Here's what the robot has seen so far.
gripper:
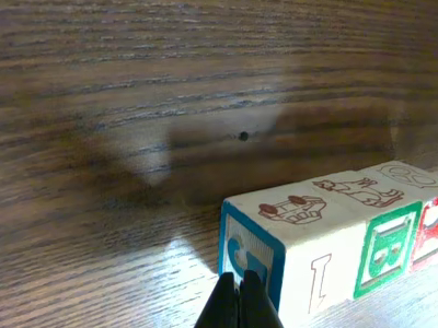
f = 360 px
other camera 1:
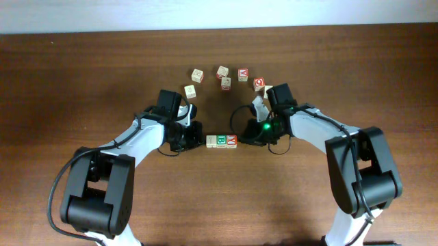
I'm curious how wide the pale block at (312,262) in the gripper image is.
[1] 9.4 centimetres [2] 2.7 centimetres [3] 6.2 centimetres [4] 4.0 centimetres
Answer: [4] 4.0 centimetres
